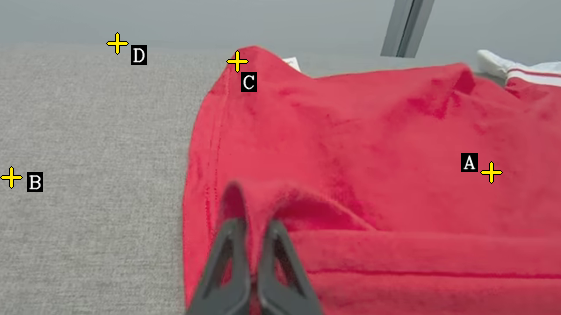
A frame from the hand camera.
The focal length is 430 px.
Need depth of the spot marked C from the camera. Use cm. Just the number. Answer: 31.5
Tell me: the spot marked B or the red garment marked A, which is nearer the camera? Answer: spot marked B
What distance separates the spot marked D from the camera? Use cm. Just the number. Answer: 67.0
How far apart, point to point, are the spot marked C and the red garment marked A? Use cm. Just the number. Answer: 18.3
